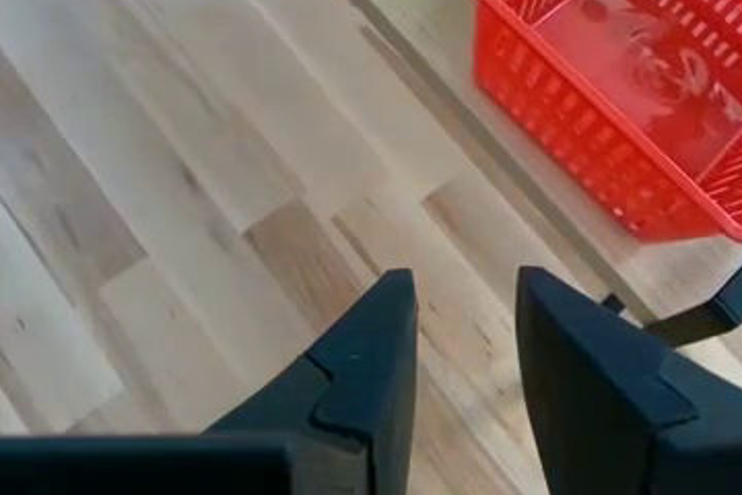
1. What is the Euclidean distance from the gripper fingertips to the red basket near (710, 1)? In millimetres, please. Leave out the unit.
232
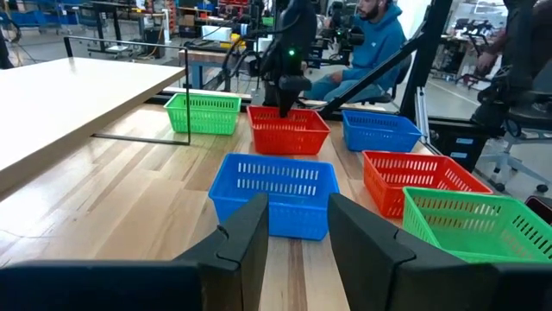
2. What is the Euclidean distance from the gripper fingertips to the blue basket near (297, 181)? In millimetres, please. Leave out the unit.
311
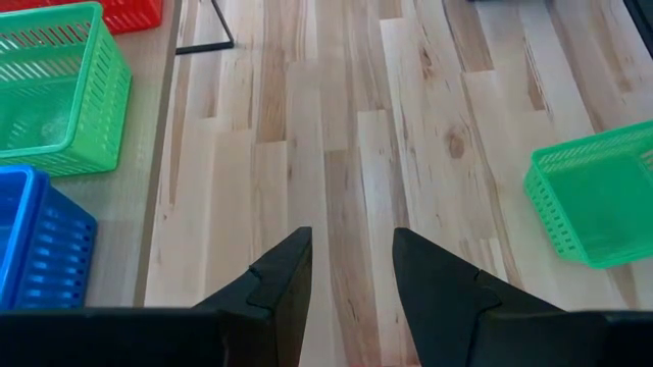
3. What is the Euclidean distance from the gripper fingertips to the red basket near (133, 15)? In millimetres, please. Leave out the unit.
294
